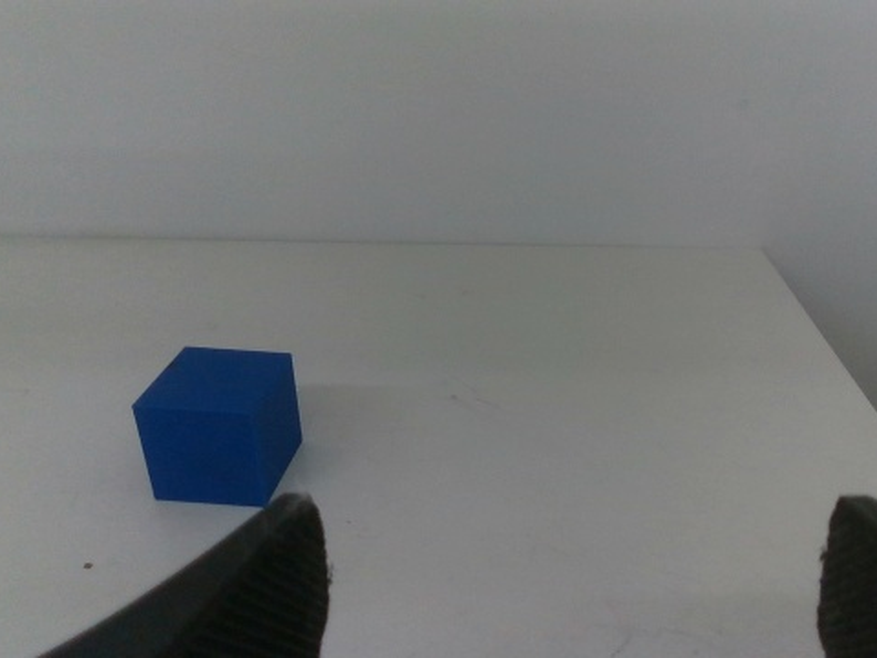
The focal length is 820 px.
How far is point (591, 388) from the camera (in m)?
0.465
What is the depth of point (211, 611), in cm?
8.3
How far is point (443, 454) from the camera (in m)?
0.407
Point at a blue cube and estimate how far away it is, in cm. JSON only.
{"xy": [218, 423], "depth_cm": 35.0}
